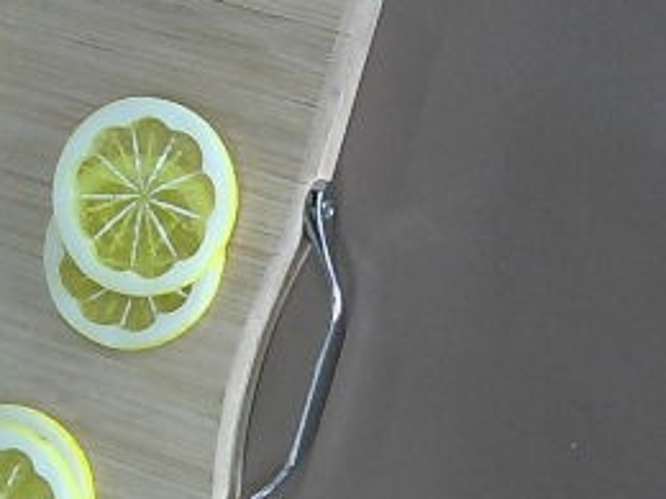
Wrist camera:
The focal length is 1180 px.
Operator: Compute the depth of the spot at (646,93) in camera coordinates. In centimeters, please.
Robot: The depth is 33.7 centimeters.
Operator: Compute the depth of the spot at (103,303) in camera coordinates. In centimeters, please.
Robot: The depth is 36.9 centimeters.
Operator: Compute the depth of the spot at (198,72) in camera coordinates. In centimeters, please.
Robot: The depth is 36.8 centimeters.
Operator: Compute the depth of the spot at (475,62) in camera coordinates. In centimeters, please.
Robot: The depth is 35.5 centimeters.
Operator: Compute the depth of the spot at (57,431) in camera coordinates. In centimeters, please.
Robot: The depth is 37.3 centimeters.
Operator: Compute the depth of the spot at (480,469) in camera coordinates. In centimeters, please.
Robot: The depth is 34.7 centimeters.
